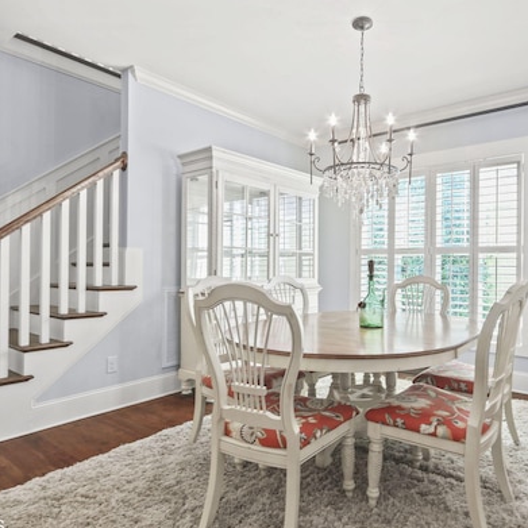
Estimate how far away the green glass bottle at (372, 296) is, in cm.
234.2
